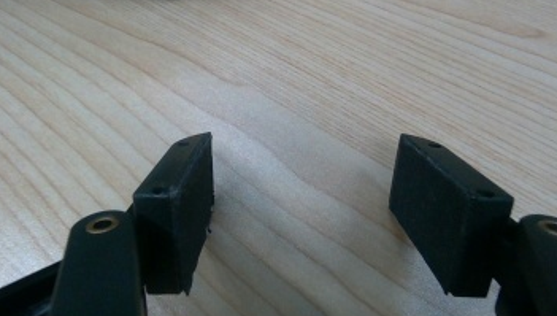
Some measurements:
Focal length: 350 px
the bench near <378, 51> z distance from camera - 0.139 m
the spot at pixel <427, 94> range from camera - 0.129 m
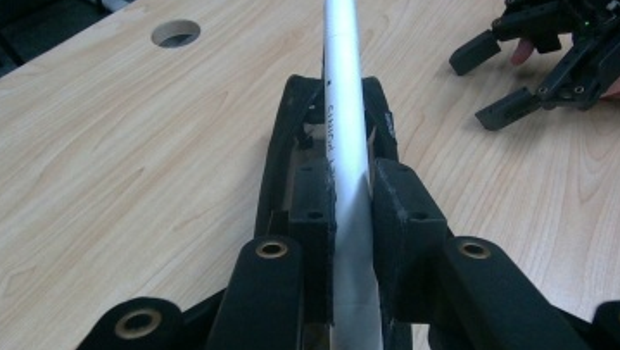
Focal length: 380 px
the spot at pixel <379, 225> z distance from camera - 0.092 m
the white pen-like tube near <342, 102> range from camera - 0.118 m
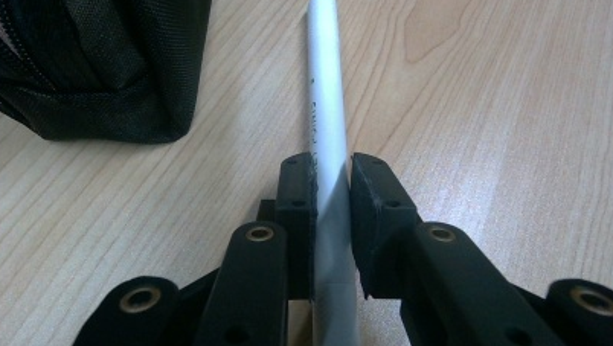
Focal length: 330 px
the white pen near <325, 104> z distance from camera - 0.108 m
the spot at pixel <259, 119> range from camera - 0.125 m
